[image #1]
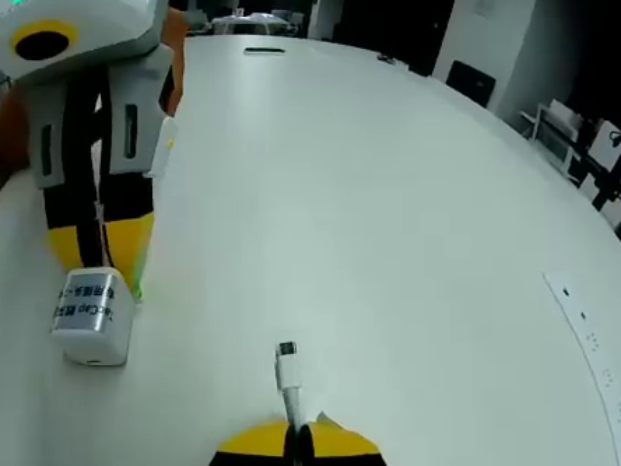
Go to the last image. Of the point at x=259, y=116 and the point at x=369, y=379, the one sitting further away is the point at x=259, y=116.
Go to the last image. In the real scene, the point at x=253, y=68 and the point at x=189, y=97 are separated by 25.7 centimeters, point to point.
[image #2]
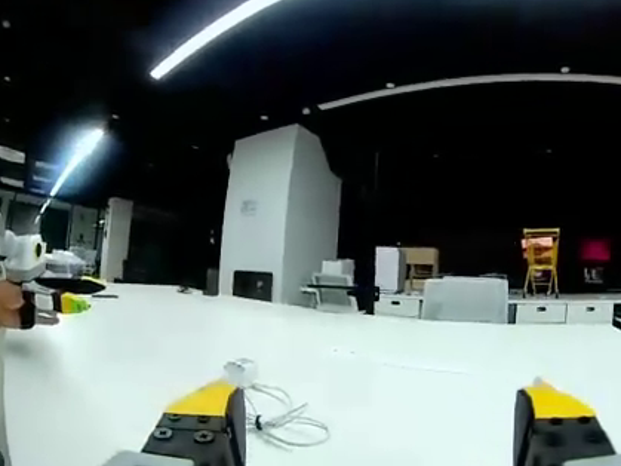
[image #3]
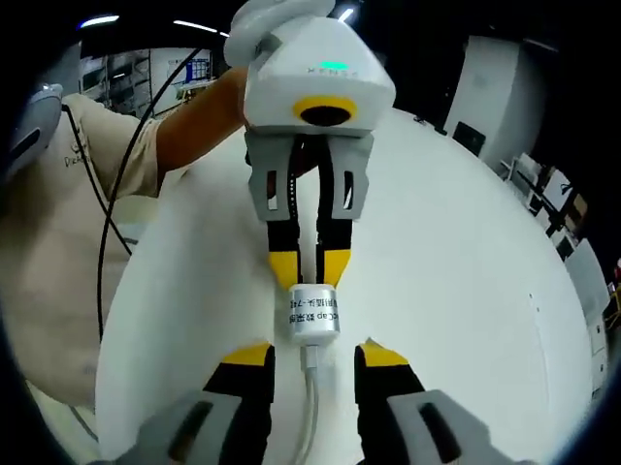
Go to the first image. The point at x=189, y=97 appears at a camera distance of 40.7 centimeters.
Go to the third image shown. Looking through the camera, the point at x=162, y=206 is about 23.2 centimeters away.
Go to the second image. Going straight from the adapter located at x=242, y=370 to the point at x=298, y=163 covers 310.3 centimeters.
